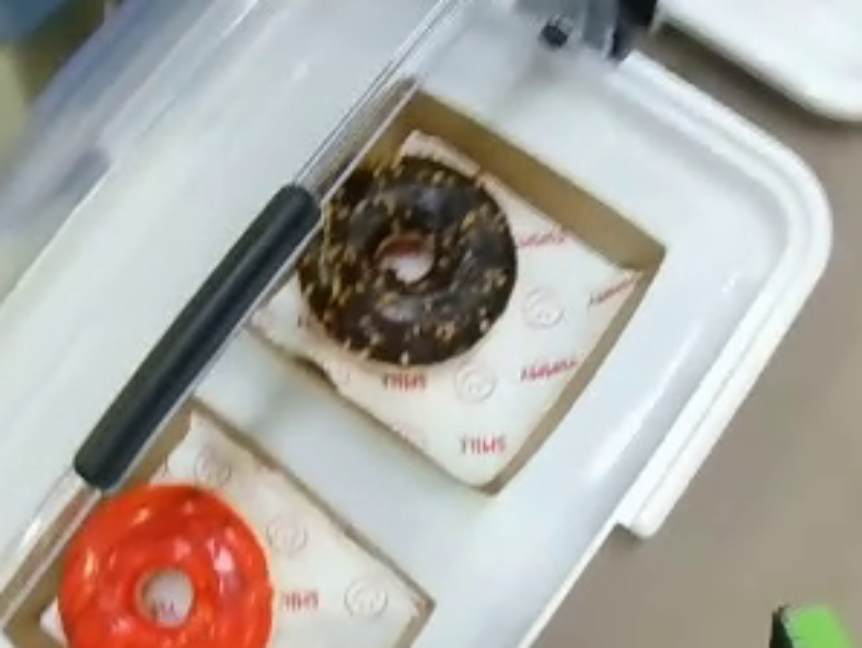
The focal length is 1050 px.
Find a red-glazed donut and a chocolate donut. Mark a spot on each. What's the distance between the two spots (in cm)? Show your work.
Red-glazed donut: at (160, 527), depth ~ 41.8 cm
Chocolate donut: at (417, 209), depth ~ 44.3 cm
Offset in the image plane ~ 16.9 cm
Depth offset = 44.3 - 41.8 = 2.5 cm
Straight-line distance = sqrt(offset in the image plane**2 + depth offset**2) = sqrt(16.9**2 + 2.5**2) = 17.1 cm
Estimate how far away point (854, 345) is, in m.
0.45
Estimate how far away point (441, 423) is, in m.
0.44
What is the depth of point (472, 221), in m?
0.44
